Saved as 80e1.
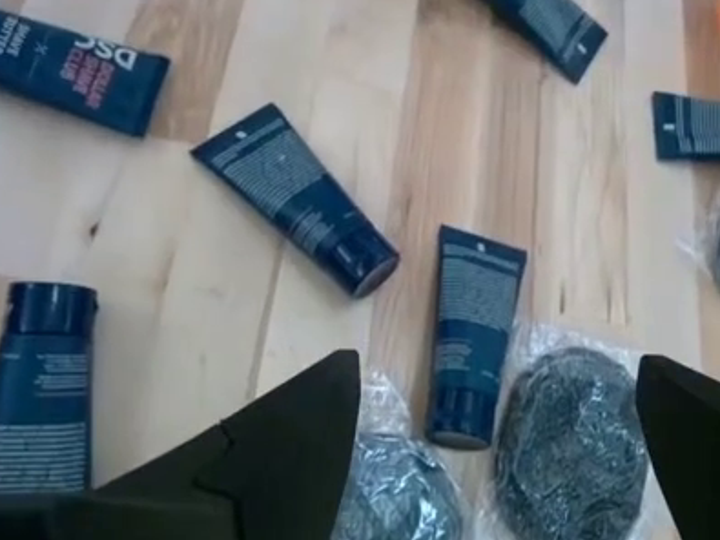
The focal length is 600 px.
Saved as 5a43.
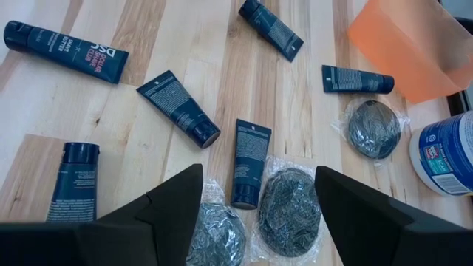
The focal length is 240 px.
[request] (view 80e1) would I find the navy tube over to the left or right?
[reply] Left.
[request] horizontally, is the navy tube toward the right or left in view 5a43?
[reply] Left.
